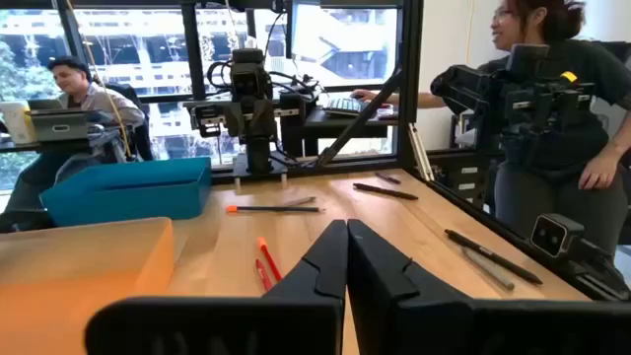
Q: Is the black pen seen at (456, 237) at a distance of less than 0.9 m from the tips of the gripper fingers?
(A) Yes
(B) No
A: (A) Yes
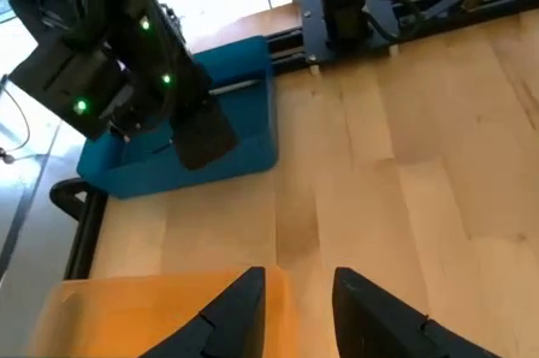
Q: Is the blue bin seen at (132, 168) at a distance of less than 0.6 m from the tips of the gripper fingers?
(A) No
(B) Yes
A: (B) Yes
